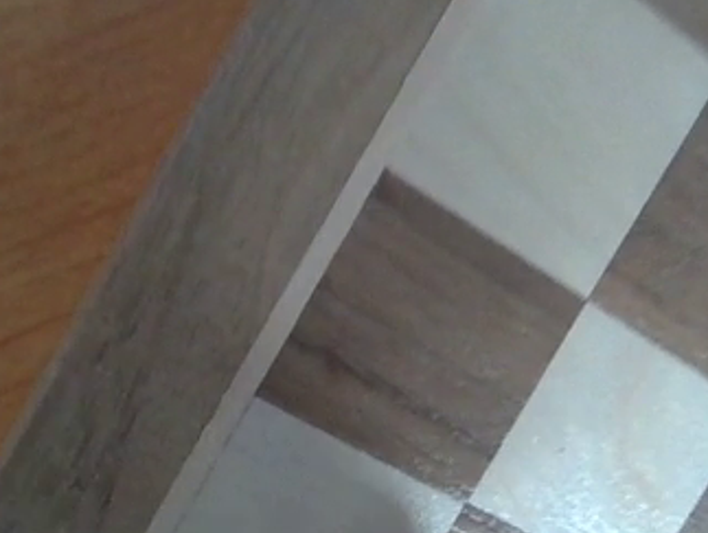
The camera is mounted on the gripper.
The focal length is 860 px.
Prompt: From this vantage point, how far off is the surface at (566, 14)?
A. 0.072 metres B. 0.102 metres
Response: B. 0.102 metres

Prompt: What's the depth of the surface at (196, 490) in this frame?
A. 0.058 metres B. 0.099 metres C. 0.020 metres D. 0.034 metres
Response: B. 0.099 metres

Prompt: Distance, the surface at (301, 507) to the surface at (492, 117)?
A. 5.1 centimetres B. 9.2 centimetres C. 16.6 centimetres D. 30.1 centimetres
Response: A. 5.1 centimetres

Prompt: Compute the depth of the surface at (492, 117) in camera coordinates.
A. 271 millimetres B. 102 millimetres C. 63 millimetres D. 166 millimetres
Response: B. 102 millimetres

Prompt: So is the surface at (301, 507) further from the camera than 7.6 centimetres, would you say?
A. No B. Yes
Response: B. Yes

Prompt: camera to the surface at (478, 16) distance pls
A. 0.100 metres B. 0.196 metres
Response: A. 0.100 metres

